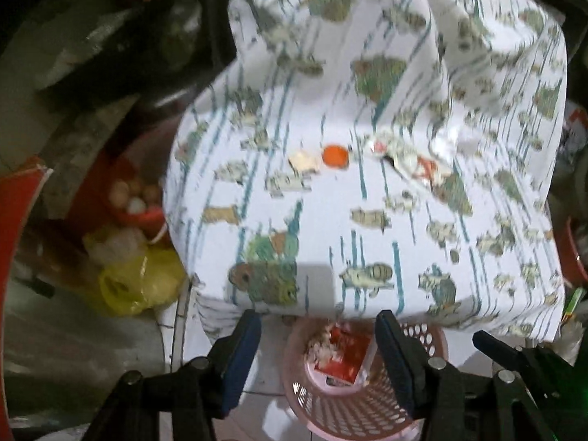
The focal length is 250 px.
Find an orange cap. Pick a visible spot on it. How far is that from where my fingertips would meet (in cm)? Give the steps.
Where the fingertips would meet: pixel (318, 315), depth ~ 13.1 cm
Orange cap: pixel (336, 155), depth ~ 29.0 cm
Ahead = object depth - fingertip depth = 29.0 - 13.1 = 15.9 cm
Right of the fingertips ~ 2.2 cm
Down from the fingertips ~ -15.0 cm
Distance = sqrt(ahead**2 + right**2 + down**2) = sqrt(15.9**2 + 2.2**2 + (-15.0)**2) = 22.0 cm
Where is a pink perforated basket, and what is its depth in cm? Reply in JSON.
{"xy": [361, 420], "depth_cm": 34.4}
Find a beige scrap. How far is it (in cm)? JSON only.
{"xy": [304, 161], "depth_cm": 28.4}
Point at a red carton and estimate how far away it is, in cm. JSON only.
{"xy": [341, 358], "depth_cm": 48.5}
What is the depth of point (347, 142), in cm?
31.1
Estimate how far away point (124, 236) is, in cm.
35.6
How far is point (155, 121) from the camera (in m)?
0.394
